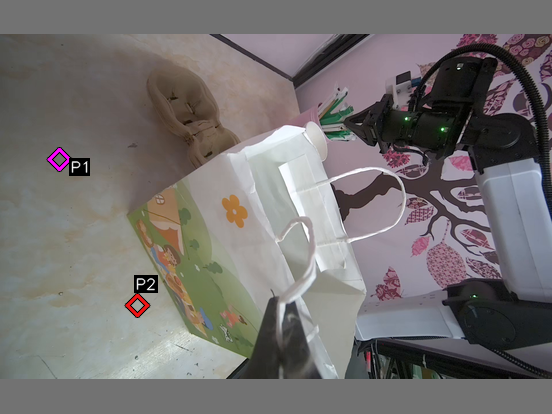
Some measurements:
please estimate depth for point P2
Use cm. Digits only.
28.0

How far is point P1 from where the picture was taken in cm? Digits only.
25.1

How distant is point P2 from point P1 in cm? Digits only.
21.1

